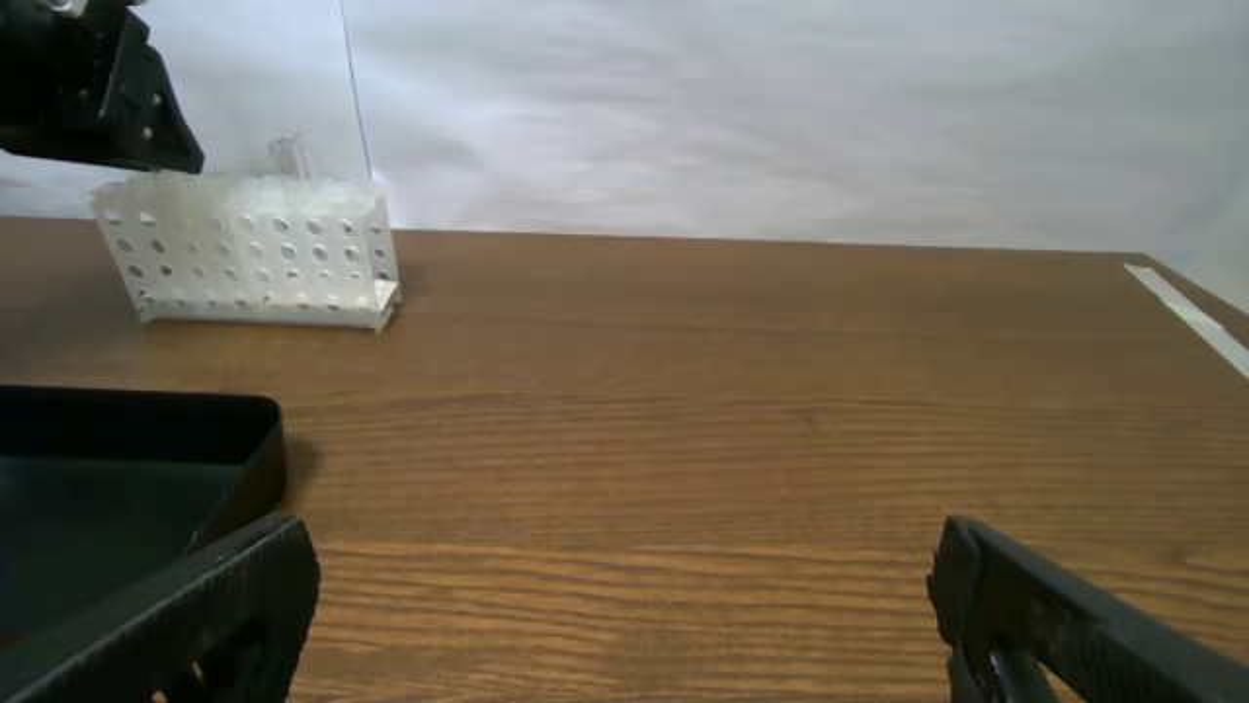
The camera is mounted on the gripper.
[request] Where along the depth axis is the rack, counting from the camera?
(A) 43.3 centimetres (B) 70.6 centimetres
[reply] (A)
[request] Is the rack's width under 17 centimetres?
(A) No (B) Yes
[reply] (B)
